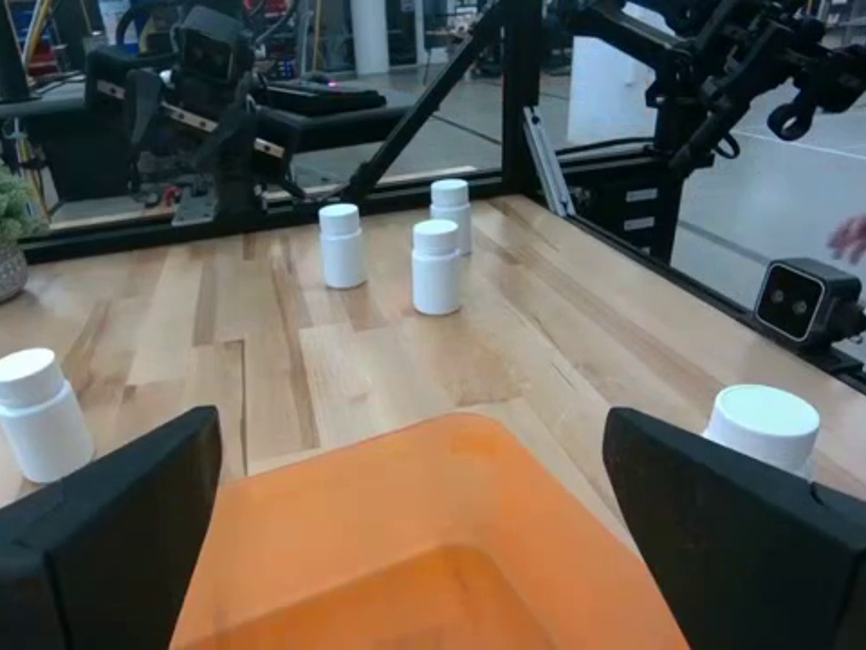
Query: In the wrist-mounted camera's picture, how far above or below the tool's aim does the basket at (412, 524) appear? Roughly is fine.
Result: 5 in down.
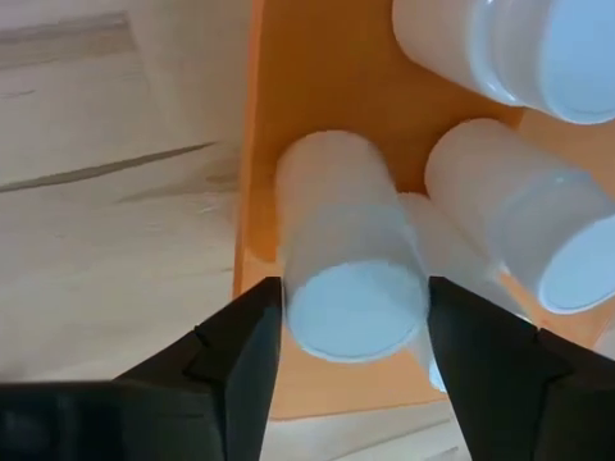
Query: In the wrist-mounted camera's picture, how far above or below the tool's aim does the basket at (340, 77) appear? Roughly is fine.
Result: 2 in up.
